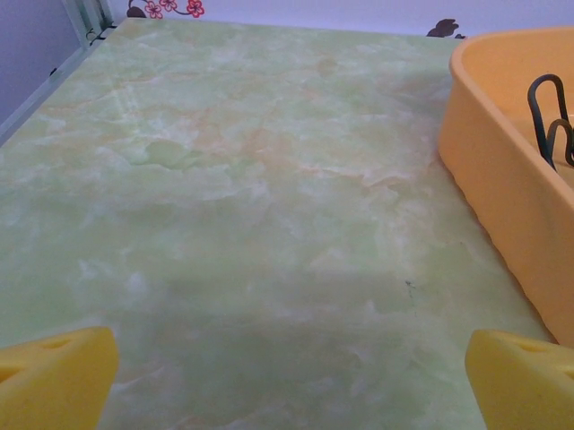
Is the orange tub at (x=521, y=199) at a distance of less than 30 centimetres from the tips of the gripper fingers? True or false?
True.
